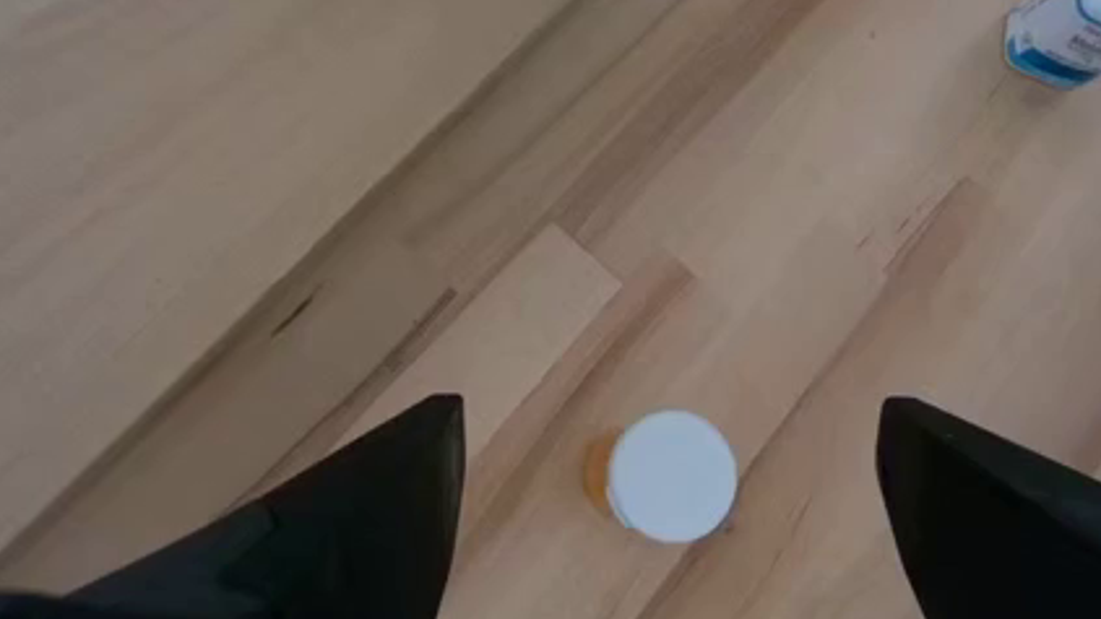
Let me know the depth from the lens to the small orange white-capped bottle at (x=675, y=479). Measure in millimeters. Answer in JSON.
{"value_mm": 290}

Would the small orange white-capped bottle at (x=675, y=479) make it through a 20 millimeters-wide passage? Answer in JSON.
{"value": false}

